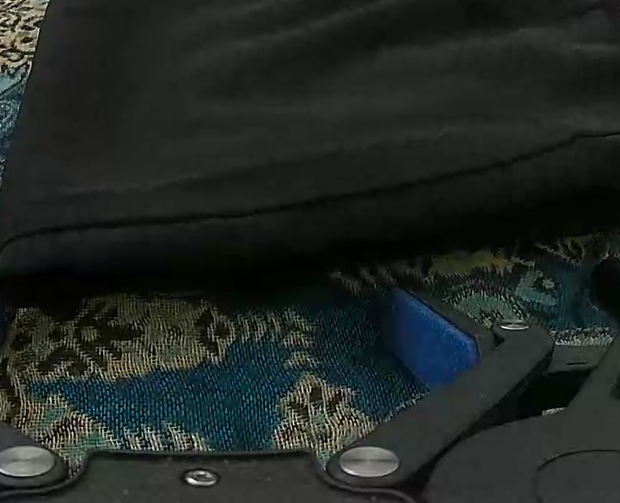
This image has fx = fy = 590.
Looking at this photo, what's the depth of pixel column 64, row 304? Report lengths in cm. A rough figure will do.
about 15 cm
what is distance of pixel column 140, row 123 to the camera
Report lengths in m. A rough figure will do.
about 0.19 m
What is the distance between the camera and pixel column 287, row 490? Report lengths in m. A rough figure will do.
about 0.06 m
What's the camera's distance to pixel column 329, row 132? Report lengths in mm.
about 195 mm
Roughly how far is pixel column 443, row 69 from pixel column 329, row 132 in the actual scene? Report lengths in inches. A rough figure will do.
about 3 in
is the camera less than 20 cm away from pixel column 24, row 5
no
